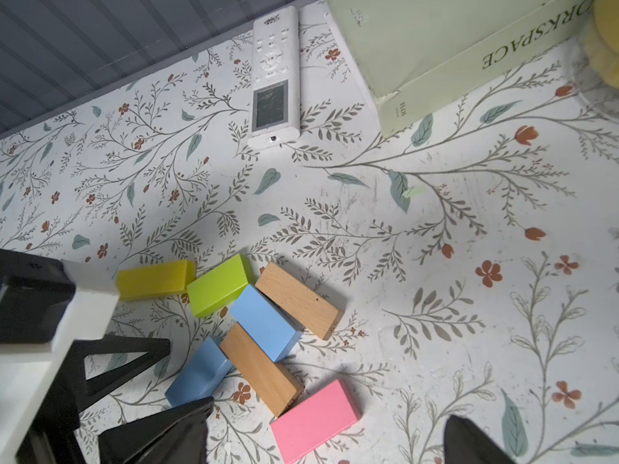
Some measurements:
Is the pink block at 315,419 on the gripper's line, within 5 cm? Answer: No.
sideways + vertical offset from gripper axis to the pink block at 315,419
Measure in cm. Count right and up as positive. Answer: -1, -10
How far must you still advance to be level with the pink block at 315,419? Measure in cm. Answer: 8
